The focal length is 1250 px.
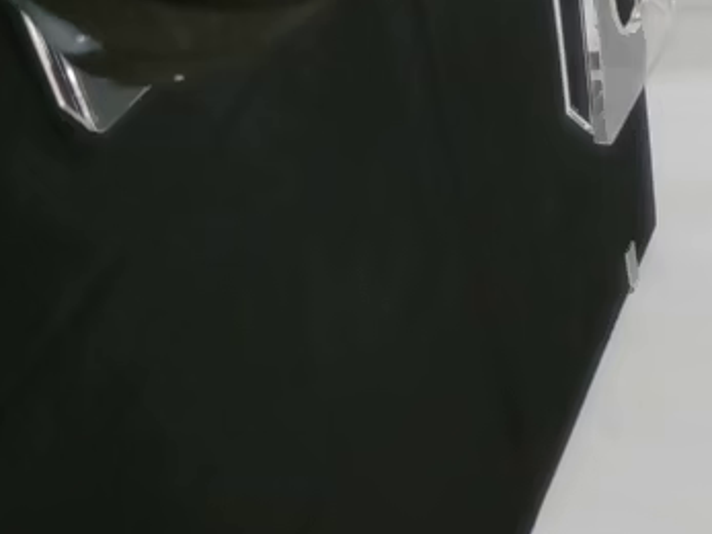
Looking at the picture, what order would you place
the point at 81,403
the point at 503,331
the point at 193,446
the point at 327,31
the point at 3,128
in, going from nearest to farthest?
the point at 3,128 → the point at 81,403 → the point at 193,446 → the point at 327,31 → the point at 503,331

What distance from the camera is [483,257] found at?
75.4 centimetres

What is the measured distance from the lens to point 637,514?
836 millimetres

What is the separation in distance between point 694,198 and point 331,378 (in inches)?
21.79

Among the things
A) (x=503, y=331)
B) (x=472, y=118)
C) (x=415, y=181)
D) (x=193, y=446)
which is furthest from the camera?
(x=503, y=331)

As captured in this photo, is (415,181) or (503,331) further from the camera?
(503,331)

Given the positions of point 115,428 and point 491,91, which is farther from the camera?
point 491,91

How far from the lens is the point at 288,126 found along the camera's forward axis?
548 millimetres

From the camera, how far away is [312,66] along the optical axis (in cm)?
56.2

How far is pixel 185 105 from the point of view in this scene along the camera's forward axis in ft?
1.581

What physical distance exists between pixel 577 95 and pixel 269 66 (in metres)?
0.198

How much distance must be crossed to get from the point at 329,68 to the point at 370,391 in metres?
0.169

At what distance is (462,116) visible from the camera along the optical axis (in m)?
0.710

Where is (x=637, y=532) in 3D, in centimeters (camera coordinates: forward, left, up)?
(82.5, -18.5, -17.6)

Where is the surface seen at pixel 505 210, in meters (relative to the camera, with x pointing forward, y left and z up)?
(0.780, -0.093, 0.035)

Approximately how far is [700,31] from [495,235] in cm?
56.6

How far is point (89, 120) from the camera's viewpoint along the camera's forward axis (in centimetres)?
43.3

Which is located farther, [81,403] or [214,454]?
[214,454]

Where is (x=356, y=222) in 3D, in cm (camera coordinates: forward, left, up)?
(61.1, 0.0, 2.2)

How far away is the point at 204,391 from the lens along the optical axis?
0.511 meters

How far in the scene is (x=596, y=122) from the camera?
14.16 inches

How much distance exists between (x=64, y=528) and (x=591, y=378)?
1.915 ft

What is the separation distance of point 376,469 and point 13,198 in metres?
0.307
